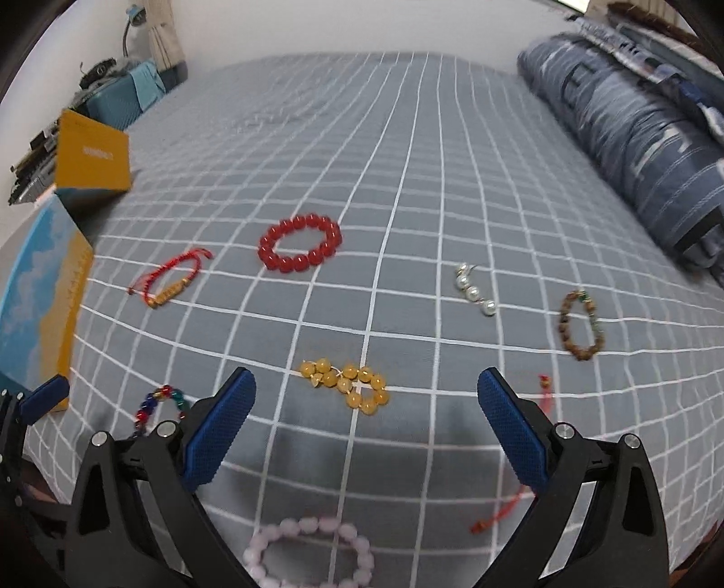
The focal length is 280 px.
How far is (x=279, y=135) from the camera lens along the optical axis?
422 mm

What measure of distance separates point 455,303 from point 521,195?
0.220 meters

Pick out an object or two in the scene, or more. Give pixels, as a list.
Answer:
- folded striped duvet [634,136]
- brown bead bracelet [582,326]
- yellow bead bracelet [349,385]
- pink bead bracelet [310,554]
- red cord bracelet [504,512]

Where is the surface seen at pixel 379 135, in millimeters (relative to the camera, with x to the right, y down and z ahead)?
(17, -272, 419)

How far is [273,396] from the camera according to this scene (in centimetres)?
16.9

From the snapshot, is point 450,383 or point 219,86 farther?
point 219,86

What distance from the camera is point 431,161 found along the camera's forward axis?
0.359 m

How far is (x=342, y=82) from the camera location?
617mm

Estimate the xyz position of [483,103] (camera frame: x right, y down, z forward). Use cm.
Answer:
(29.4, -49.6, 55.7)

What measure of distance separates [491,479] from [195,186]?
47.2 cm

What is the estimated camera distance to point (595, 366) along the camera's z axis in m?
0.175

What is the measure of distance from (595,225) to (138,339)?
0.551 meters

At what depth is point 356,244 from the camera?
0.249 metres

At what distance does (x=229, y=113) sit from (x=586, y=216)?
79.7cm

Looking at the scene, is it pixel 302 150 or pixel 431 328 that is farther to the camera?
pixel 302 150

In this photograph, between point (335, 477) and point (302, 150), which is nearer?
point (335, 477)

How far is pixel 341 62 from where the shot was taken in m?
0.698

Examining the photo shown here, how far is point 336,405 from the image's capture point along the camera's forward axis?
6.65 inches
